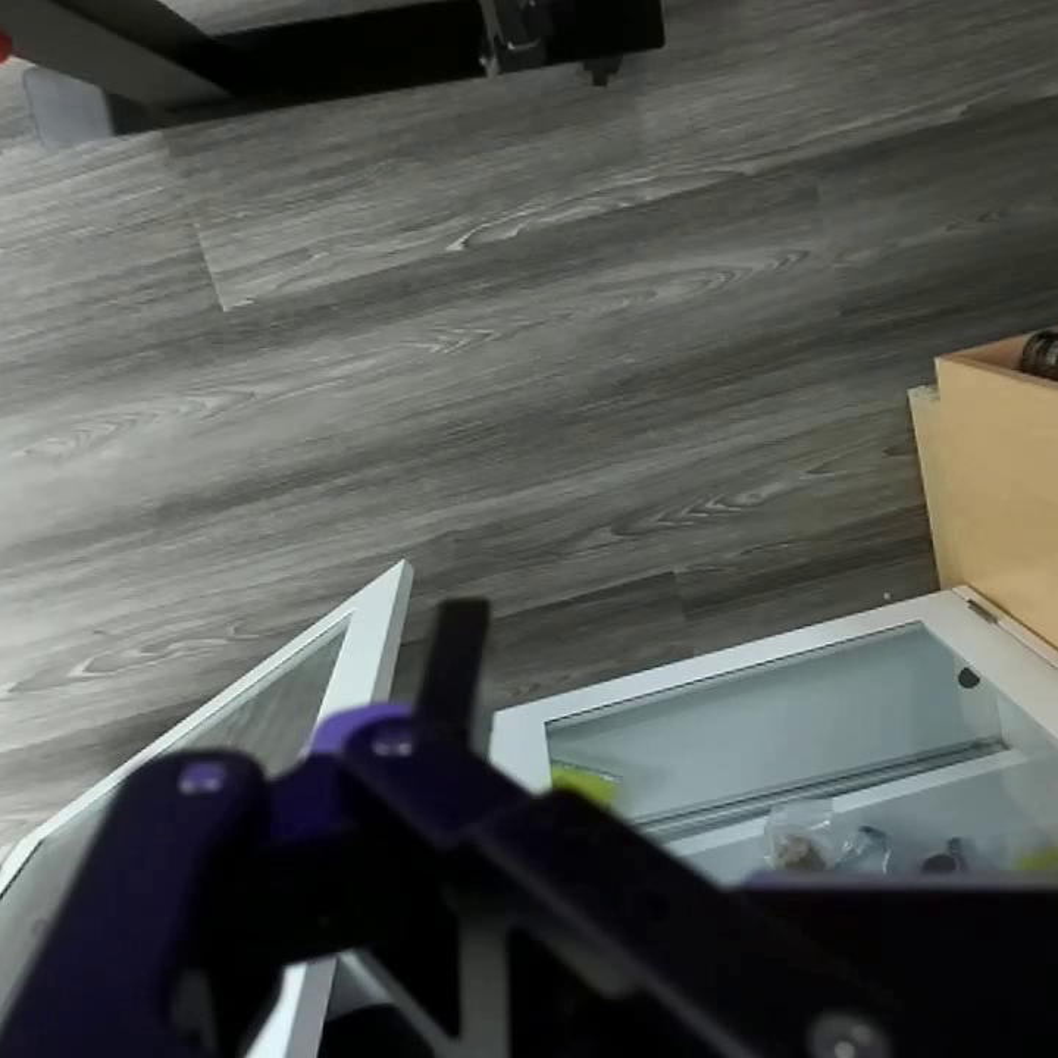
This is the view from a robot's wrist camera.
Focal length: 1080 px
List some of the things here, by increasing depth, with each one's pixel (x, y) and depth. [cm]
clear plastic bag: [798, 836], 103.1 cm
clear plastic bag: [867, 848], 103.1 cm

